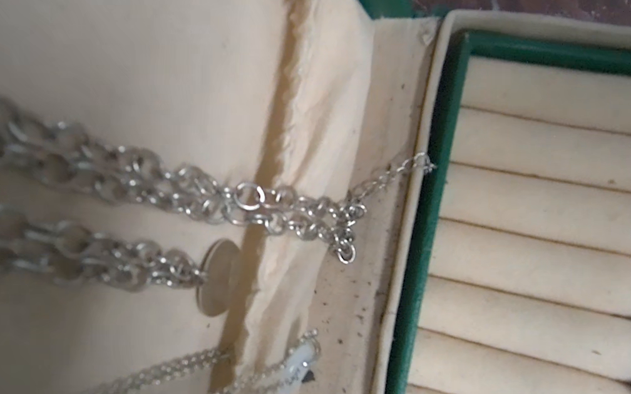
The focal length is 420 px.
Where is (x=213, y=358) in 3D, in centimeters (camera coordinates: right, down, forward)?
(-2.4, 3.6, 9.4)

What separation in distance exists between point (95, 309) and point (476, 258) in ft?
0.36

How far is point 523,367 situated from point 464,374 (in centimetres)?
1.6

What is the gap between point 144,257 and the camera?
0.239ft

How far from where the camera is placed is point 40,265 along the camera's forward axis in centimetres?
5.5

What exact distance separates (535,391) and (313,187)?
0.09 metres

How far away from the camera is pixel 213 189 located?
0.288 ft

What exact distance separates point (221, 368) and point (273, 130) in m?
0.06

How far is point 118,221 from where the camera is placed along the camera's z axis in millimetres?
67

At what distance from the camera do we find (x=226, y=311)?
9.8 centimetres

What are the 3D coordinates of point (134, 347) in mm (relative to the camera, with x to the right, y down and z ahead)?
(-35, 27, 74)

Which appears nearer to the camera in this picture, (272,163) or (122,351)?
(122,351)

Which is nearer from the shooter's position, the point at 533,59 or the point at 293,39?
the point at 293,39

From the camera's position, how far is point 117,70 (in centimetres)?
6.4

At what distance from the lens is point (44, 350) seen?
0.186ft

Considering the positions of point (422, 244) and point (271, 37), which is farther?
point (422, 244)

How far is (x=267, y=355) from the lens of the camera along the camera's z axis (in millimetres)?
102

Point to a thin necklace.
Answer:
(123, 387)

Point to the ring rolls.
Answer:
(560, 267)
